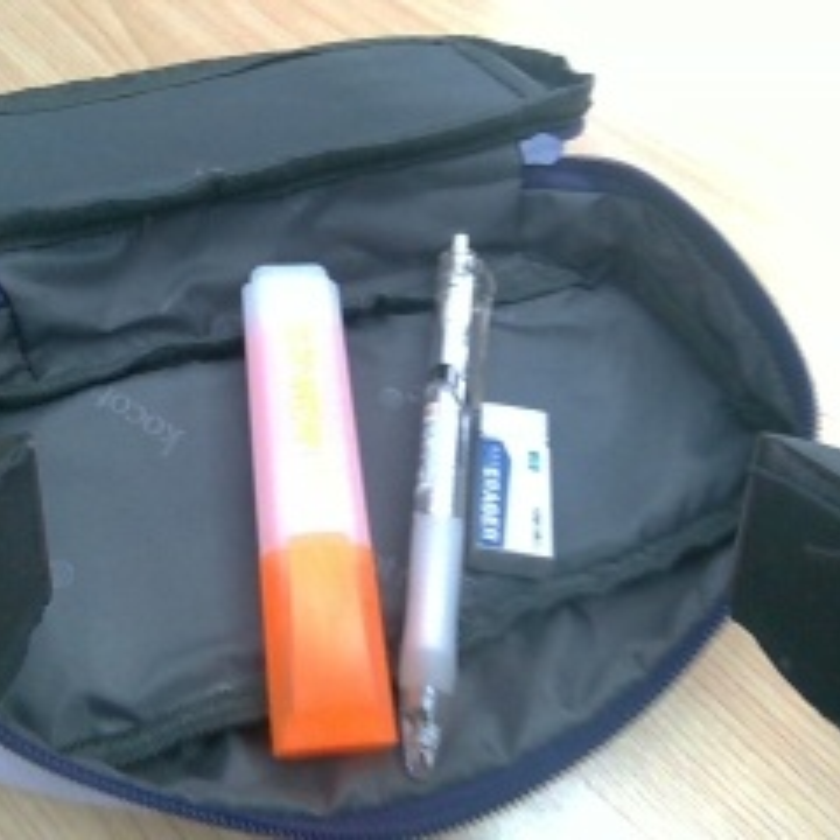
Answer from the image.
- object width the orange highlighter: 2.5 cm.
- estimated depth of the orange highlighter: 16.3 cm.
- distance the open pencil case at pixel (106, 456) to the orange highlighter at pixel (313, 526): 5.9 cm.
